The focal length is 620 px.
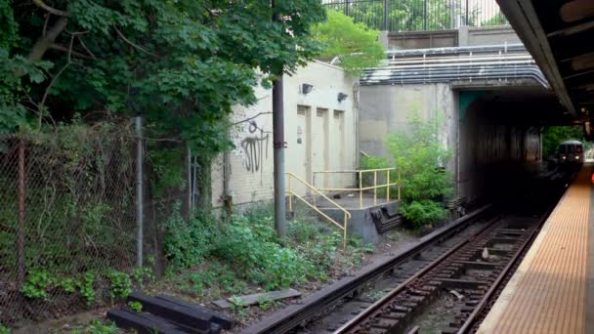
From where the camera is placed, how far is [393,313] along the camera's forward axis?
10.4m

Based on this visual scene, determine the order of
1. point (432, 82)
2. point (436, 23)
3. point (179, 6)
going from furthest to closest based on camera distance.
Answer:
1. point (436, 23)
2. point (432, 82)
3. point (179, 6)

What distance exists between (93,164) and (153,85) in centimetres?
137

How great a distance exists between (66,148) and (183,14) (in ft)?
9.60

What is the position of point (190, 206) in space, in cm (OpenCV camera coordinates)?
(-188, 70, 1092)

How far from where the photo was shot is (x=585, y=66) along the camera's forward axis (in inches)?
311

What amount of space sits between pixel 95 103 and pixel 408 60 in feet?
53.9

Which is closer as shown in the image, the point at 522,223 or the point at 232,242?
the point at 232,242

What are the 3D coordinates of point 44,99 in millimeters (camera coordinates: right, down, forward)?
(-3313, -891, 8148)

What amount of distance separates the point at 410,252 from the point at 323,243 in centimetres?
313

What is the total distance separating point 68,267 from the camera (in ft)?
25.9

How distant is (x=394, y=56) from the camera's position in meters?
24.4

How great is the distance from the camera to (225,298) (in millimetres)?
9641

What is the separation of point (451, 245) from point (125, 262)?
1165cm

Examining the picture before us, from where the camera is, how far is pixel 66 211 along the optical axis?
7.81 metres

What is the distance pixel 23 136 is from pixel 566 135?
255ft

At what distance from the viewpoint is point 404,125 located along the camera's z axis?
22.5 meters

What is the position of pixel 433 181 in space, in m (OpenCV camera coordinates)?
(4.21, 0.44, 19.19)

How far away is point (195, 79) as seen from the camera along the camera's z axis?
27.9 ft

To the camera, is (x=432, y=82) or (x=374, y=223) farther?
(x=432, y=82)

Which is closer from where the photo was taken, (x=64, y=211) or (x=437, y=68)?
(x=64, y=211)

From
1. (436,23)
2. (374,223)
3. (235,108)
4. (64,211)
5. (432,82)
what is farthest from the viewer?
(436,23)

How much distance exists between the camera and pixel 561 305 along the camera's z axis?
251 inches
